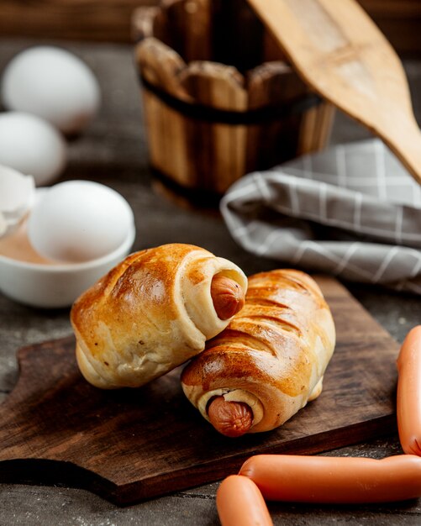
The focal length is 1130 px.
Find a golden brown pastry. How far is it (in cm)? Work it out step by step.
Location: (153, 312)
Edges: (77, 360), (234, 264)
Apparent span = sqrt((234 - 77)^2 + (360 - 264)^2) = 184 px
Actual span ≈ 9.6 cm
Distance from the camera = focal length * actual span / apparent span = 1130 * 9.6 / 184 = 59.0 cm
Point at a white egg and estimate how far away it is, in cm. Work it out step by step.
Location: (79, 221)
Edges: (28, 230), (132, 213)
Apparent span = sqrt((132 - 28)^2 + (230 - 213)^2) = 105 px
Actual span ≈ 6.3 cm
Distance from the camera = focal length * actual span / apparent span = 1130 * 6.3 / 105 = 67.8 cm
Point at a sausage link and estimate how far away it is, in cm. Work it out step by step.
Location: (241, 503)
Edges: (220, 484), (272, 525)
Apparent span = sqrt((272 - 220)^2 + (525 - 484)^2) = 66 px
Actual span ≈ 3.2 cm
Distance from the camera = focal length * actual span / apparent span = 1130 * 3.2 / 66 = 54.8 cm
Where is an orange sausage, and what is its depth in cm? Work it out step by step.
Location: (226, 297)
Edges: (221, 276), (231, 316)
Apparent span = sqrt((231 - 221)^2 + (316 - 276)^2) = 41 px
Actual span ≈ 2.1 cm
Distance from the camera = focal length * actual span / apparent span = 1130 * 2.1 / 41 = 57.9 cm
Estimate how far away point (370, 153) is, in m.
0.839
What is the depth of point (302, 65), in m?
0.762
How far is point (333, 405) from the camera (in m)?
0.623
